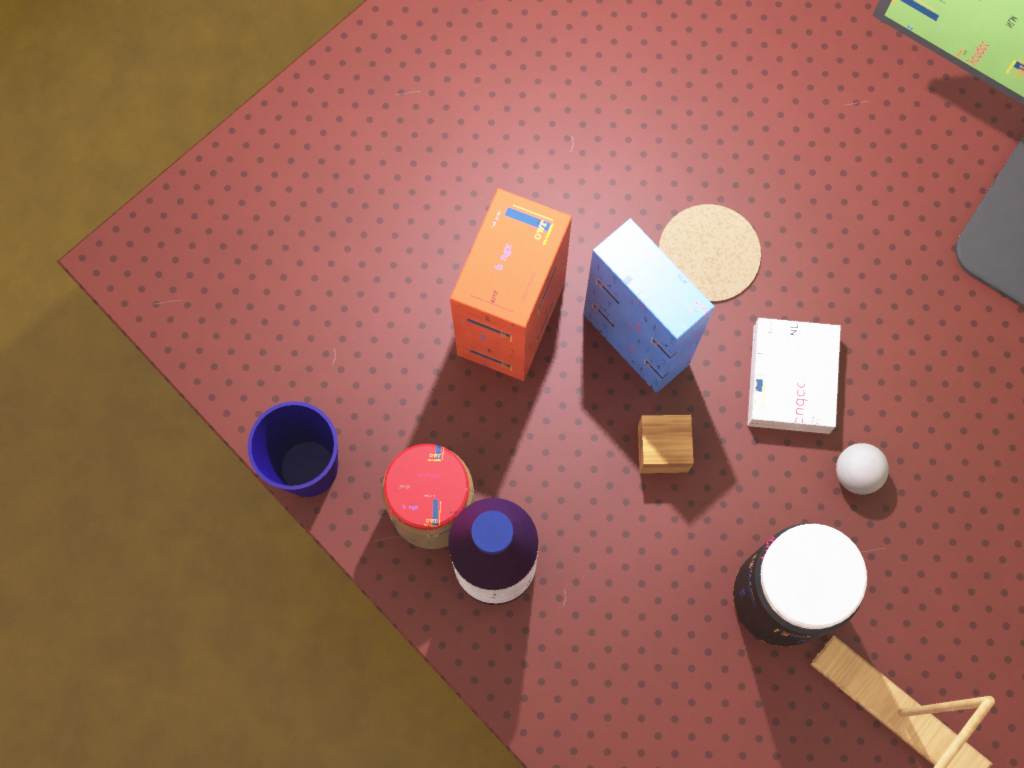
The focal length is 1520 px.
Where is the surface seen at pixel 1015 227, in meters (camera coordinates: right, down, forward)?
(0.442, -0.137, 1.334)

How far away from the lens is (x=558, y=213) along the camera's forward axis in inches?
46.19

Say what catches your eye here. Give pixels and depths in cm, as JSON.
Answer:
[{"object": "bottle", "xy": [494, 550], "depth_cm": 109.0}, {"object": "cup", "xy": [295, 448], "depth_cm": 129.3}]

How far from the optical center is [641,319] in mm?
1184

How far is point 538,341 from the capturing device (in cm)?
130.2

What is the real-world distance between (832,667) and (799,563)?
0.16 m

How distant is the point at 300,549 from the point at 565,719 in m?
0.87

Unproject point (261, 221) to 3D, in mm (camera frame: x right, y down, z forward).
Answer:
(-222, -144, 1347)

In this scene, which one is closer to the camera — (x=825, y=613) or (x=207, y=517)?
(x=825, y=613)

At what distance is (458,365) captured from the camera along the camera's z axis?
131.4cm

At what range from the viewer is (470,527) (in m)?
1.12

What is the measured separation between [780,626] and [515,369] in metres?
0.31

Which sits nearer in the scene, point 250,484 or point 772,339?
point 772,339

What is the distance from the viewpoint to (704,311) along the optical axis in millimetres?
1147

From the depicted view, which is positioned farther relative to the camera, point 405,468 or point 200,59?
point 200,59

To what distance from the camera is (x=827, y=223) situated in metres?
1.35

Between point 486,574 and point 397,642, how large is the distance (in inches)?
36.07

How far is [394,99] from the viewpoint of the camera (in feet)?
4.51
